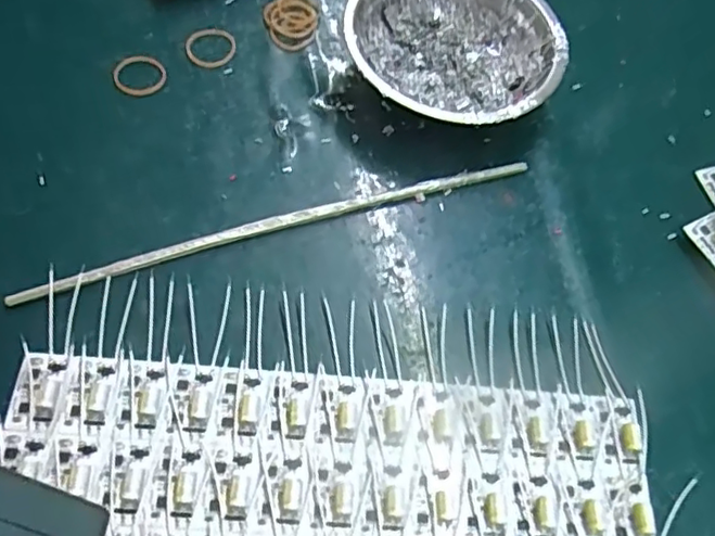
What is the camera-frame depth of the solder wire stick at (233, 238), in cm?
34.4
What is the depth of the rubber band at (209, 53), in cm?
40.1
